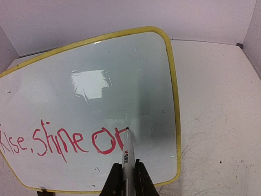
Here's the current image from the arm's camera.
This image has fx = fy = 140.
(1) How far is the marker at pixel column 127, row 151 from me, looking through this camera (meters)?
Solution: Approximately 0.110 m.
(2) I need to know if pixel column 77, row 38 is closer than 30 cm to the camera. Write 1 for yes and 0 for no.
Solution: 0
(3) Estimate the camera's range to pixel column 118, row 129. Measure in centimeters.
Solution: It's about 15.3 cm away.
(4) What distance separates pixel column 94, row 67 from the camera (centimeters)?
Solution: Roughly 13.4 cm.
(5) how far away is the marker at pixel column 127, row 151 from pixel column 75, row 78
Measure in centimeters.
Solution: It's about 8.7 cm.
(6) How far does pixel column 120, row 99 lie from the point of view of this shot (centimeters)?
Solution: Roughly 14.3 cm.
